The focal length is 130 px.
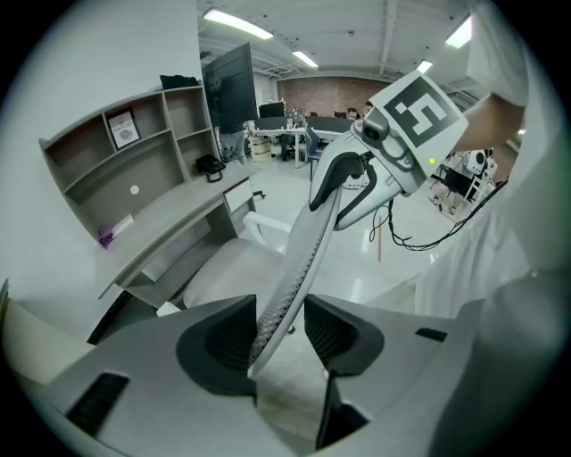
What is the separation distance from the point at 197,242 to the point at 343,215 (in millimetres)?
1097

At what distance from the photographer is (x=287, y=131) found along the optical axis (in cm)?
230.7

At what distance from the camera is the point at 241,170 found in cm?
79.8

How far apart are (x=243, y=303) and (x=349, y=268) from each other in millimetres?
1188

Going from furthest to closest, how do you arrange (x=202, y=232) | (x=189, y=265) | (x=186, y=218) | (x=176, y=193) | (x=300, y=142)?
(x=300, y=142)
(x=202, y=232)
(x=189, y=265)
(x=176, y=193)
(x=186, y=218)

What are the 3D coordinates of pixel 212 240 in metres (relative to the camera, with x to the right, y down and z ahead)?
(-0.559, 0.096, 0.985)

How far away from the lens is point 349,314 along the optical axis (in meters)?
0.06

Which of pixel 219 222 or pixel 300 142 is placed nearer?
pixel 219 222

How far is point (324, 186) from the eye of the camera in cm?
16.7

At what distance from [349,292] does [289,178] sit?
2.06 meters

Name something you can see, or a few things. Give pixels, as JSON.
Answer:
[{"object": "backrest", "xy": [302, 260]}]

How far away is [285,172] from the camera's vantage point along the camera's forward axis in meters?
2.60

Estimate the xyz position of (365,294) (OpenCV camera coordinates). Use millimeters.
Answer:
(626, 515, 885)

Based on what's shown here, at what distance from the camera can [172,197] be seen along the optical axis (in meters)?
0.61

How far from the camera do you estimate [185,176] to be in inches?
27.99

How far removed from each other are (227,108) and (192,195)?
1.07 m

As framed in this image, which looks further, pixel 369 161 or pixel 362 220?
pixel 362 220

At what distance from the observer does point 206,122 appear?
26.75 inches
